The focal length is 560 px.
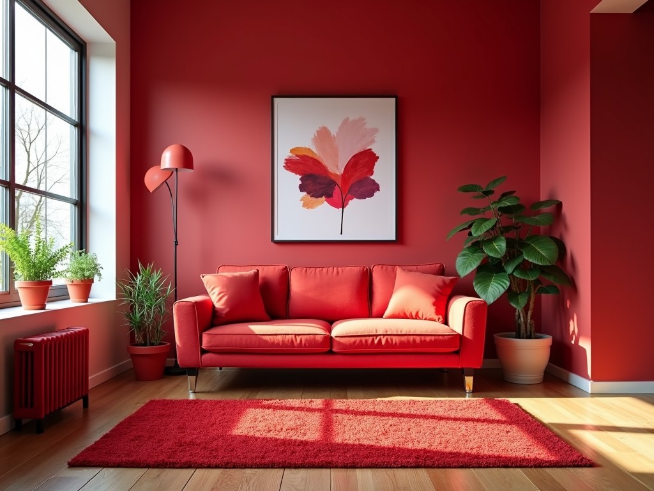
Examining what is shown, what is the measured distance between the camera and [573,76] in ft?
13.5

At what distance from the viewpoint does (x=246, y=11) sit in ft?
15.6

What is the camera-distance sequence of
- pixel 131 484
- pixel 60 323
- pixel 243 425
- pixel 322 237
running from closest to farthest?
pixel 131 484 < pixel 243 425 < pixel 60 323 < pixel 322 237

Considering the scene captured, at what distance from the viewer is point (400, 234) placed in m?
4.70

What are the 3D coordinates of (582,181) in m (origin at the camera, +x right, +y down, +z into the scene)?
(1.82, -0.45, 3.96)

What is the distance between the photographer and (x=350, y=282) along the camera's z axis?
14.3 feet

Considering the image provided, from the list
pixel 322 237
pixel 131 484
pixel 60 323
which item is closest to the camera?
pixel 131 484

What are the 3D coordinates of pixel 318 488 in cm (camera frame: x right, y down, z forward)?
(-3, 94, 215)

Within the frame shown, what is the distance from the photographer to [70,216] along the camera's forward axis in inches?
169

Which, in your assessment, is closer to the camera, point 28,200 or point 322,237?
point 28,200

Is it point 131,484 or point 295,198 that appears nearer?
point 131,484

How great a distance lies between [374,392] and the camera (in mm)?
3824

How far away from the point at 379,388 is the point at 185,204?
2.22 meters

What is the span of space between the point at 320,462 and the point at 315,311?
6.47 ft

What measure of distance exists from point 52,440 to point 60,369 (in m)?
0.46

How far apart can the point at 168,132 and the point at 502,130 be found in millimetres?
2848

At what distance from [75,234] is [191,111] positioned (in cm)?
139

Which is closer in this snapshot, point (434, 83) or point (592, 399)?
point (592, 399)

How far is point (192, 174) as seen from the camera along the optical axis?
4734 mm

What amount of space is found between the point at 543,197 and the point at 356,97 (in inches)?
70.5

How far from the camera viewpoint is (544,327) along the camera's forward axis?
4.61 m

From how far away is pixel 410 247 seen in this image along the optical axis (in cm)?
470

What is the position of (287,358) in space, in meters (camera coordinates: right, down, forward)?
(-0.27, 0.76, 3.74)
